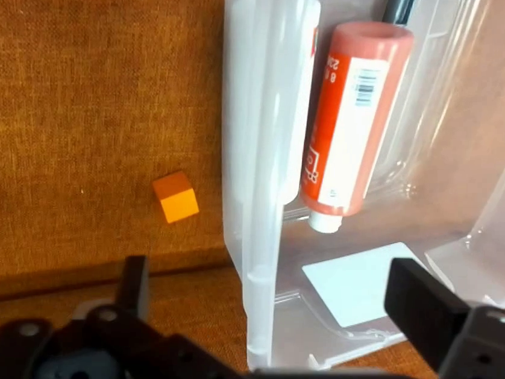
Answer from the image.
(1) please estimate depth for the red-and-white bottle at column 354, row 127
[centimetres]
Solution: 30.2
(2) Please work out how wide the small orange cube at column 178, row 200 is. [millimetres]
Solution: 28
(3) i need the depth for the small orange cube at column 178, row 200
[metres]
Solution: 0.346
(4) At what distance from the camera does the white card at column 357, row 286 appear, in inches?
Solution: 14.7
